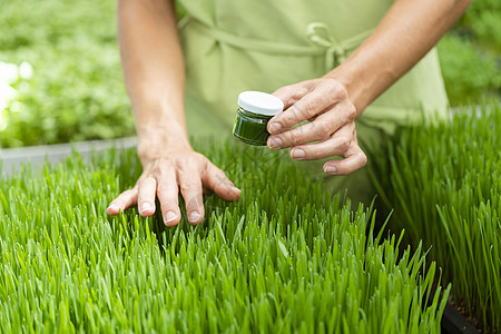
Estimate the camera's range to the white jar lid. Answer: 32.8 inches.
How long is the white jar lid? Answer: 1.9 inches.
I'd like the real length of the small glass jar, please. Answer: 2.2 inches.
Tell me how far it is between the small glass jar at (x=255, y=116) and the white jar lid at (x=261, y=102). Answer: 0.6 inches.
